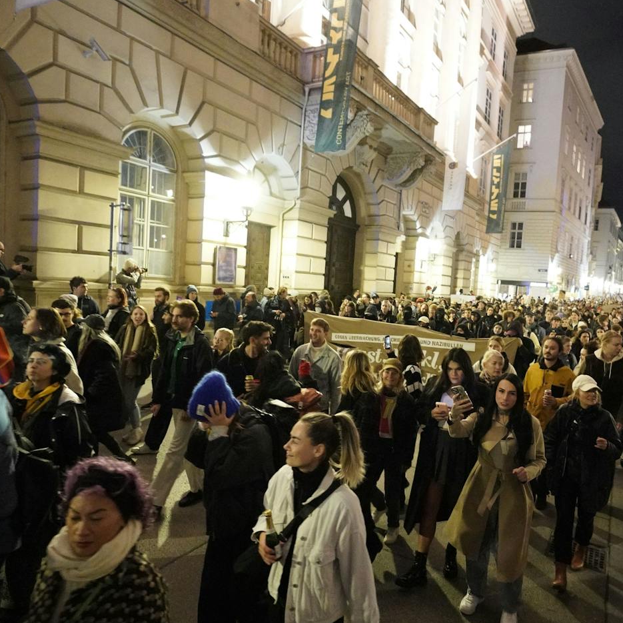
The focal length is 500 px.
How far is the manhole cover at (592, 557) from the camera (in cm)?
465.2
